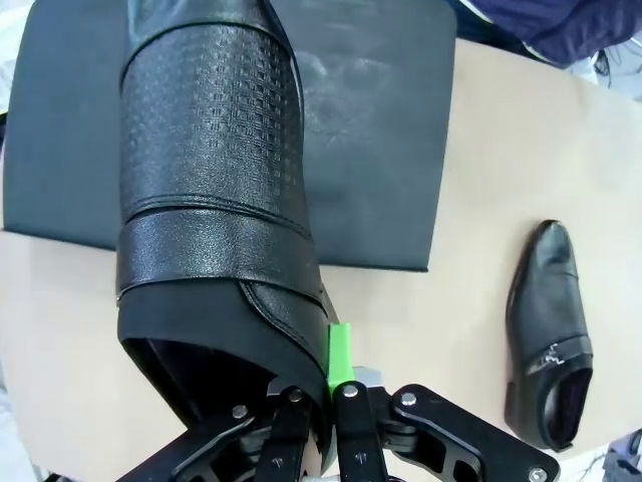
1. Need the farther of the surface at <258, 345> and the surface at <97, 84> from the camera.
The surface at <97, 84>.
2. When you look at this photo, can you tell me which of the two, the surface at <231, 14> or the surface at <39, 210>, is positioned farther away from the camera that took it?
The surface at <39, 210>.
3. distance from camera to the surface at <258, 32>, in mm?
Roughly 116 mm.
